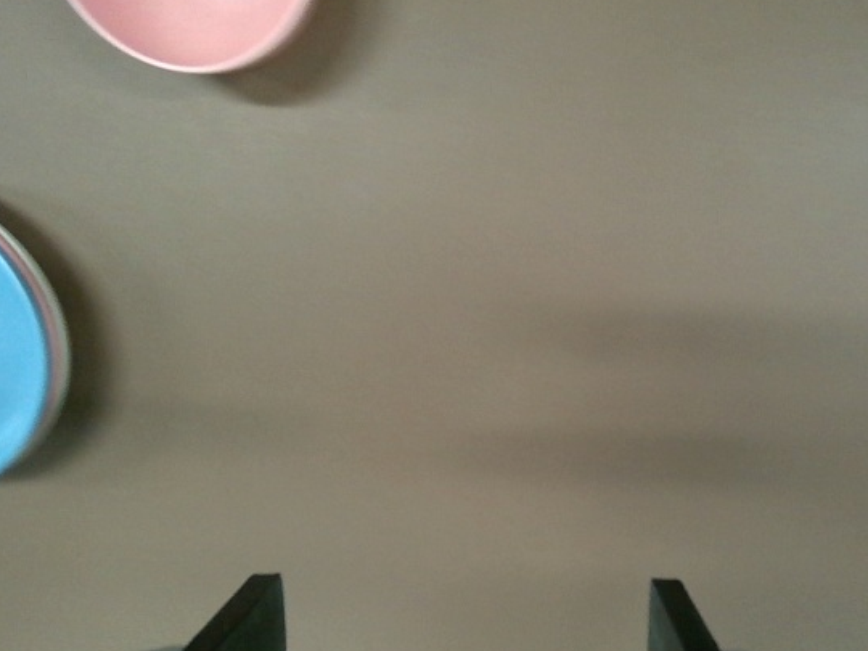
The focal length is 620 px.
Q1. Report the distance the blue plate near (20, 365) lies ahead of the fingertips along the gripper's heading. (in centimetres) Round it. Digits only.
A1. 23

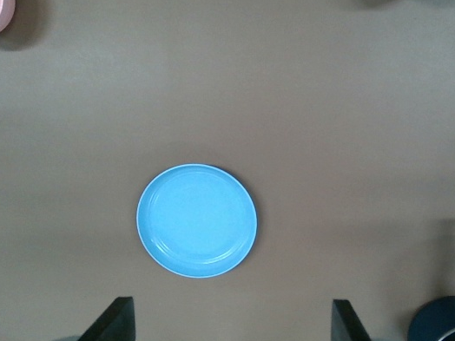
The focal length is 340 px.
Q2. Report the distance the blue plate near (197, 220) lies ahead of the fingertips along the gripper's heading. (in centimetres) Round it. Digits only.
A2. 41

